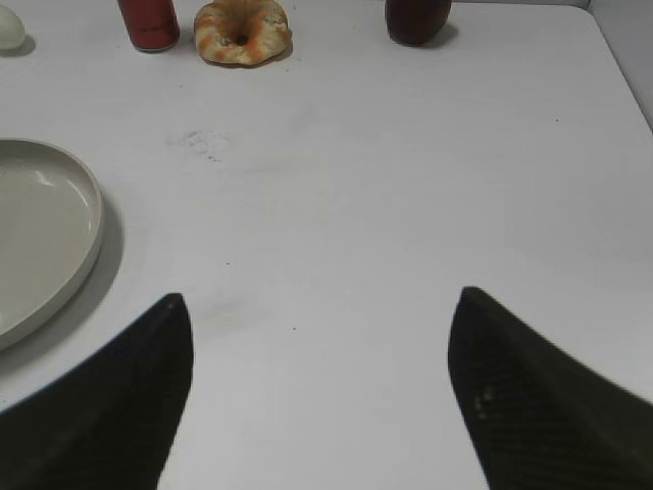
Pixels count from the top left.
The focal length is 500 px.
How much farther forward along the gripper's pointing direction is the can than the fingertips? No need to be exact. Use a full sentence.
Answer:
Depth-wise, along the approach, the can lies in front of the fingers by 409 millimeters.
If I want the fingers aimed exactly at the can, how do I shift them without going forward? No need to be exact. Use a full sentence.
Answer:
In the wrist camera view, aligning the jaws with the can takes a move of 155 millimeters to the left and 52 millimeters up.
